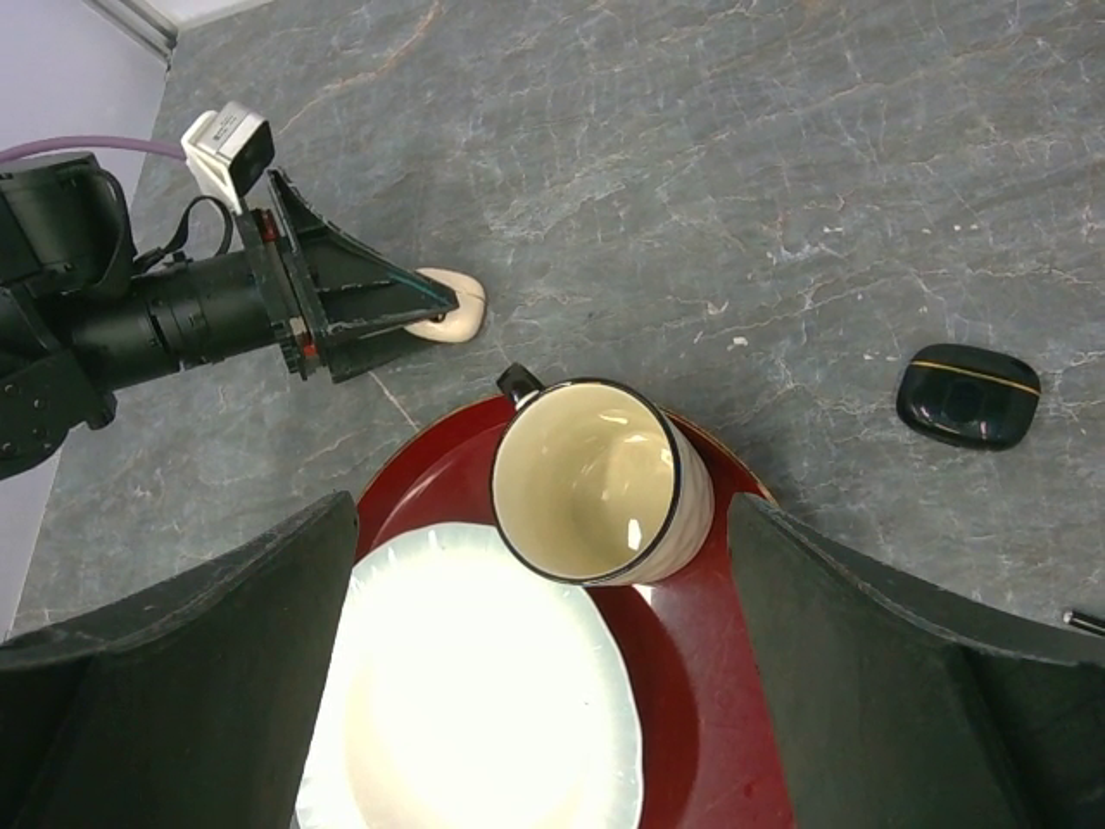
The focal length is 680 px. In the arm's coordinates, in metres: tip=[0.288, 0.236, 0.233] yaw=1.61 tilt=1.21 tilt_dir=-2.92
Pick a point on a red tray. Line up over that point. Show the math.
Red tray: pixel (712, 759)
Going straight down, the gripper lands at: (736, 573)
Offset right in the image ≈ -0.019 m
Offset up in the image ≈ -0.085 m
Image right, in the arm's axes = (cos(yaw), sin(yaw)) = (cos(1.61), sin(1.61)) = (-0.039, 0.999)
Image up, in the arm's axes = (-sin(yaw), cos(yaw)) = (-0.999, -0.039)
Move = offset right × image right + offset up × image up = -0.019 × (-0.039, 0.999) + (-0.085) × (-0.999, -0.039) = (0.086, -0.016) m
Goal = tip + move = (0.288, 0.236) + (0.086, -0.016) = (0.374, 0.220) m
Distance to move = √(0.086² + (-0.016)²) = 0.087 m
Already lined up (within 0.02 m)? 0.087 ≥ 0.02, so no
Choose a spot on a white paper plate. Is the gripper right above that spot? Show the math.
White paper plate: pixel (477, 708)
Going straight down, the gripper lands at: (736, 573)
Offset right in the image ≈ -0.141 m
Offset up in the image ≈ -0.067 m
Image right, in the arm's axes = (cos(yaw), sin(yaw)) = (cos(1.61), sin(1.61)) = (-0.039, 0.999)
Image up, in the arm's axes = (-sin(yaw), cos(yaw)) = (-0.999, -0.039)
Move = offset right × image right + offset up × image up = -0.141 × (-0.039, 0.999) + (-0.067) × (-0.999, -0.039) = (0.072, -0.138) m
Goal = tip + move = (0.288, 0.236) + (0.072, -0.138) = (0.360, 0.098) m
Distance to move = √(0.072² + (-0.138)²) = 0.156 m
Lined up (within 0.02 m)? 0.156 ≥ 0.02, so no
